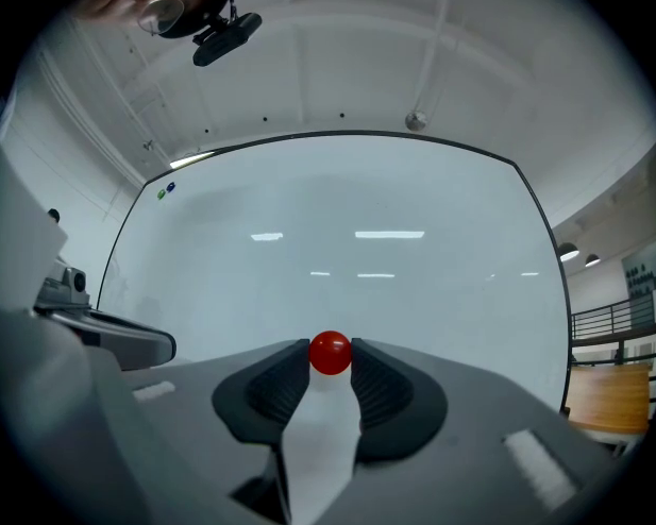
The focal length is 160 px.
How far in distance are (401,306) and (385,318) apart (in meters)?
0.02

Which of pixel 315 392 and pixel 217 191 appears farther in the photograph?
pixel 217 191

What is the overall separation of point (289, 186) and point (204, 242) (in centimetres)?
16.0

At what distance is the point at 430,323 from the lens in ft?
0.49

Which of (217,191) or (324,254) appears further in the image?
(217,191)

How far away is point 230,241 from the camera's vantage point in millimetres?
209

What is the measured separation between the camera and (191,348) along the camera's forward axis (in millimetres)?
162

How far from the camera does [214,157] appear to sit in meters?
0.30

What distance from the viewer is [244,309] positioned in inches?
6.88

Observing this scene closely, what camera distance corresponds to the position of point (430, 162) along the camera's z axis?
0.23 meters

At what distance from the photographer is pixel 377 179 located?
220 millimetres

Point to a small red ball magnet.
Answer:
(330, 353)

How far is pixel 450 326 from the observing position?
0.14 metres

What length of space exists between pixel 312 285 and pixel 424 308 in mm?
127

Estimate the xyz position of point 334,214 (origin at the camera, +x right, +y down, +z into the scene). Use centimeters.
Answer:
(0.8, -6.4, 20.5)

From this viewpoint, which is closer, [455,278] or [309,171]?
[455,278]

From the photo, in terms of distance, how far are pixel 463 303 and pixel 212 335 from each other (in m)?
0.30

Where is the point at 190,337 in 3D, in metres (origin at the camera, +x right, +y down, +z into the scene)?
(-0.185, 0.102, 0.167)
